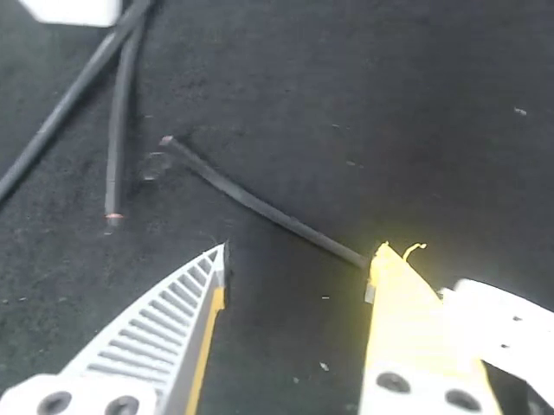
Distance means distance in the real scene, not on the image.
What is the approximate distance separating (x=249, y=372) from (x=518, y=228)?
0.132m

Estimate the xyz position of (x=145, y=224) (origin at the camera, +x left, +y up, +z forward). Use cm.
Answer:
(4.7, -0.9, 15.3)

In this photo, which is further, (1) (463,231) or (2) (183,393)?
(1) (463,231)

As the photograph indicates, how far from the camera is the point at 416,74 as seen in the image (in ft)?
0.557

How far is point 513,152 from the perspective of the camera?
0.574 feet

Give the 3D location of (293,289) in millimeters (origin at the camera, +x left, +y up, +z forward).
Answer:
(-11, -36, 161)

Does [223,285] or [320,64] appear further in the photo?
[320,64]

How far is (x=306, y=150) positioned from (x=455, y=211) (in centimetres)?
7.0

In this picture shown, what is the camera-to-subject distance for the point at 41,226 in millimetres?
149

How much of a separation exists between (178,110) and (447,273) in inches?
5.19

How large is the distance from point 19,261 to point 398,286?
0.134 m

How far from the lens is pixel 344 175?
0.164 meters

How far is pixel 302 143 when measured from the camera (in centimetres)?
16.2

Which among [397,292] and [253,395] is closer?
[397,292]

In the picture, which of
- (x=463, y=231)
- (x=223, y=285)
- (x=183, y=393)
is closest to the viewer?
(x=183, y=393)

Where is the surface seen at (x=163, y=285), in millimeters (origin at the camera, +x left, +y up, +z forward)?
(27, -22, 104)

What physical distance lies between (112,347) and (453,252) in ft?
0.467

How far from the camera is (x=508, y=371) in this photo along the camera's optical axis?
149mm

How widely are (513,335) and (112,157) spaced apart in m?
0.167

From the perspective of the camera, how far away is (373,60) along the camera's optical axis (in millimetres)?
167

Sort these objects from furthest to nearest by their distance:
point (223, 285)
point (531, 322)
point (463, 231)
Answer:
point (463, 231), point (531, 322), point (223, 285)

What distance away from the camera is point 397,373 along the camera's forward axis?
0.073 meters

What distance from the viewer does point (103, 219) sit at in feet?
0.496
